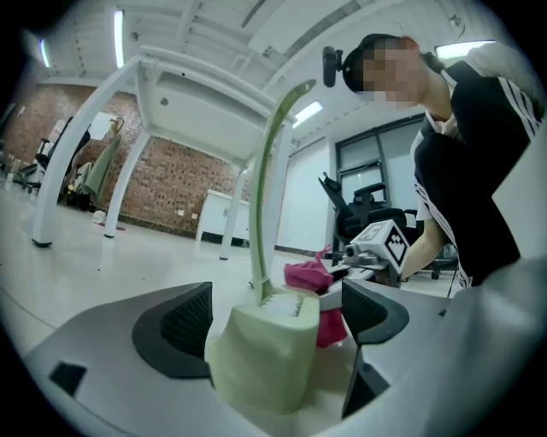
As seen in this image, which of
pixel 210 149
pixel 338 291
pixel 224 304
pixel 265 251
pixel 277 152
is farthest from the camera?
pixel 210 149

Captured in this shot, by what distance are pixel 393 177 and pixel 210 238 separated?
3250mm

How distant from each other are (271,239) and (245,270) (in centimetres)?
30.9

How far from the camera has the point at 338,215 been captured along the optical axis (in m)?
1.044

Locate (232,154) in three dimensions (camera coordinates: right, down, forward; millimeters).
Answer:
(-330, -464, 843)

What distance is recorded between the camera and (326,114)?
7.324 ft

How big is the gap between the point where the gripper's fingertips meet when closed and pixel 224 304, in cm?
26.5

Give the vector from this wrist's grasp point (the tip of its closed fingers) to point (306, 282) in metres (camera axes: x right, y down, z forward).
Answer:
(0.030, 0.036, 0.053)

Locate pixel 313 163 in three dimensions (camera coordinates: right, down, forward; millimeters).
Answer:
(795, -1264, 2780)

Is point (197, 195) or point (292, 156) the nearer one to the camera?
point (197, 195)

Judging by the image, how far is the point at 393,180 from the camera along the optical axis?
1666mm

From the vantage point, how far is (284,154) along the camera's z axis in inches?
19.61

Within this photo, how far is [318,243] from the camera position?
7.317ft

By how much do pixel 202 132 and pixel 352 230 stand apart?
125.0 centimetres

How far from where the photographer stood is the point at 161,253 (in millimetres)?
547

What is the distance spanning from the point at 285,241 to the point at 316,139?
2.543m

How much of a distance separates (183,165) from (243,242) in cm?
185.9

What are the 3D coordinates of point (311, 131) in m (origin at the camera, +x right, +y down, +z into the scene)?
(0.809, -2.157, 2.771)

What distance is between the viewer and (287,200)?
320.6 cm

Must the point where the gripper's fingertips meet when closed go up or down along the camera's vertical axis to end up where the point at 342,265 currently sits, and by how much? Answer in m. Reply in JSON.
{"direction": "down", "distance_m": 0.041}

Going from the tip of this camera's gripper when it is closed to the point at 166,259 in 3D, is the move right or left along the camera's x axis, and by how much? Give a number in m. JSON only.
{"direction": "left", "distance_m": 0.543}

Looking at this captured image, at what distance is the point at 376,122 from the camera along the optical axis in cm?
182.0

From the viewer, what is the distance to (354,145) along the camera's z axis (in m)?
2.394

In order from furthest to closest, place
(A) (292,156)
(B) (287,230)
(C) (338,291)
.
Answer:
1. (A) (292,156)
2. (B) (287,230)
3. (C) (338,291)

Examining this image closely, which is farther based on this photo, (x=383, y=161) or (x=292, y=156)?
(x=292, y=156)

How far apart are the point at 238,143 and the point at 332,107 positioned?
260.2cm
